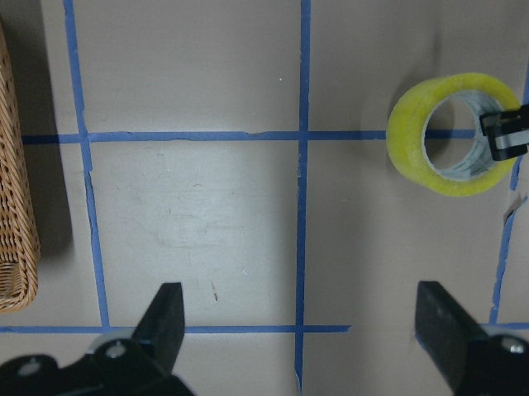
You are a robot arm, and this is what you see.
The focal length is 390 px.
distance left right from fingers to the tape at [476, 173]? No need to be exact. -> Best guess: 18 centimetres right.
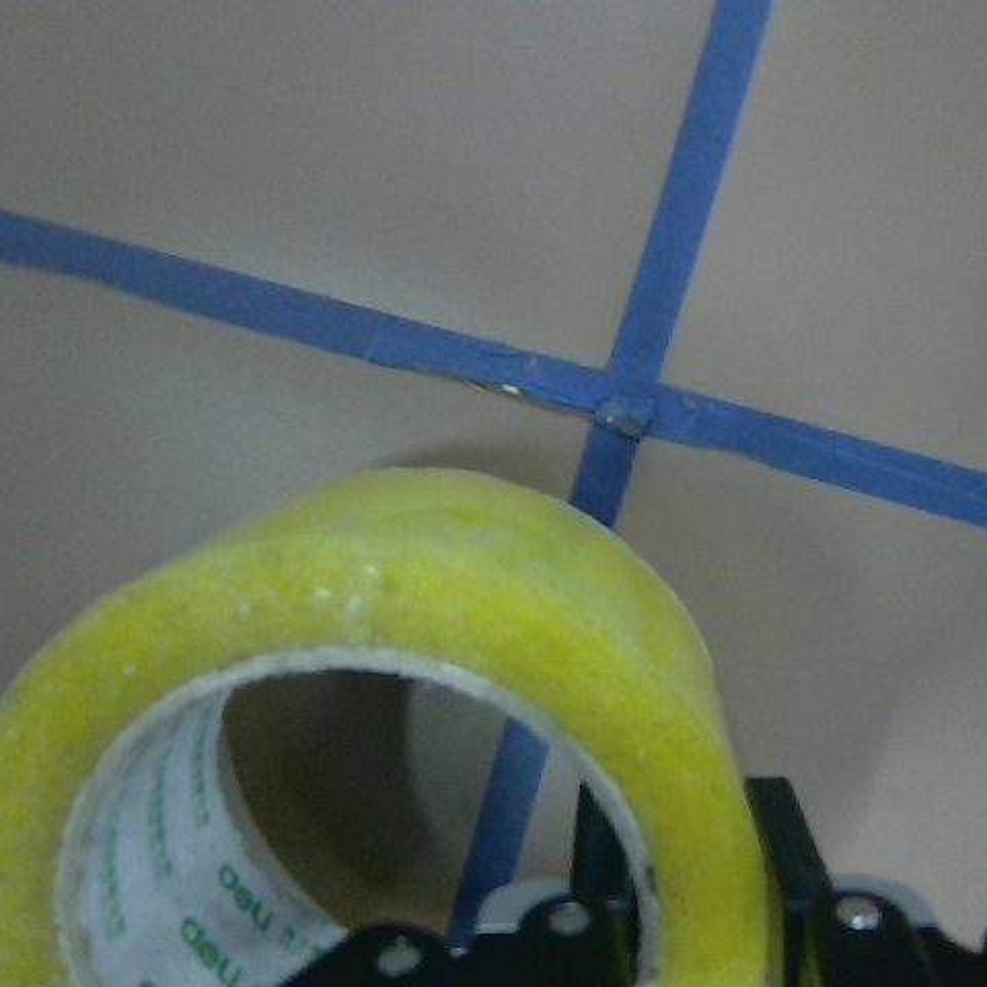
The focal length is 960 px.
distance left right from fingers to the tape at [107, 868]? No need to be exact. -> Best guess: 9 centimetres left.
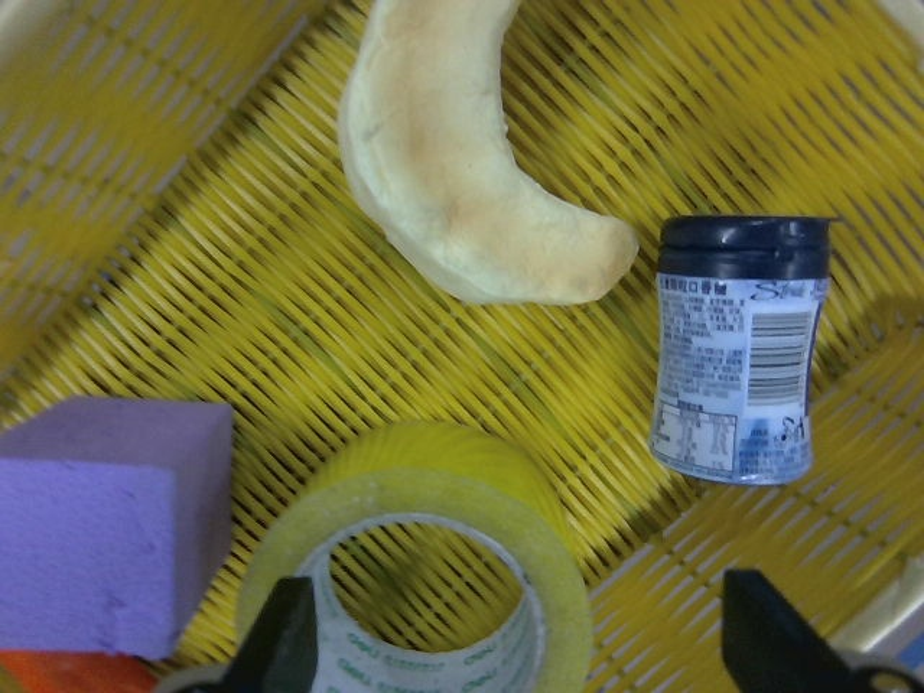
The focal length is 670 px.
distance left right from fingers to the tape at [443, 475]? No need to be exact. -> Best guess: 2 centimetres left.
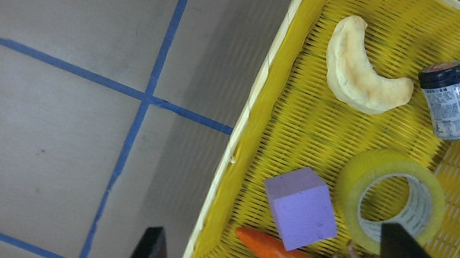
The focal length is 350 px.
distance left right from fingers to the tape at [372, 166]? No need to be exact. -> Best guess: 12 centimetres right.
